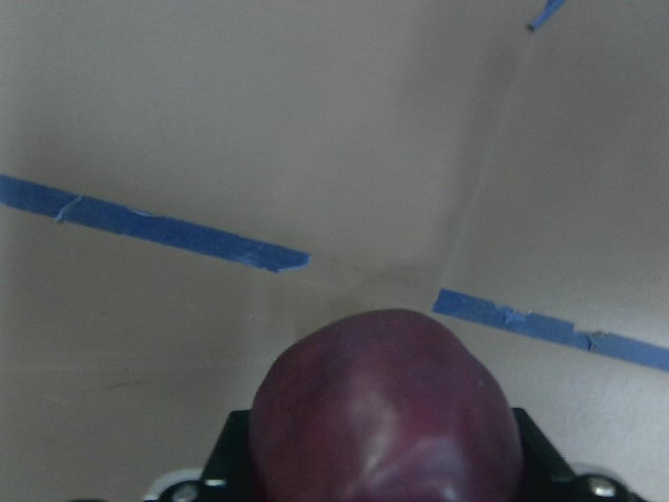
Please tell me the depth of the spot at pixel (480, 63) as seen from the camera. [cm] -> Roughly 16.2 cm.
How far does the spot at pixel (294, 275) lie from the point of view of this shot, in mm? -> Roughly 175 mm.
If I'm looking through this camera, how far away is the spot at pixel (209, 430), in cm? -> Depth: 18.8 cm.
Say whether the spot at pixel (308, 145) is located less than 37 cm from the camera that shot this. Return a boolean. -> True
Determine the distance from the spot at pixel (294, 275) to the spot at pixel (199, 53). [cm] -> Around 7.9 cm.
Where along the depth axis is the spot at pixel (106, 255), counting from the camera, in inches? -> Roughly 6.5 in.
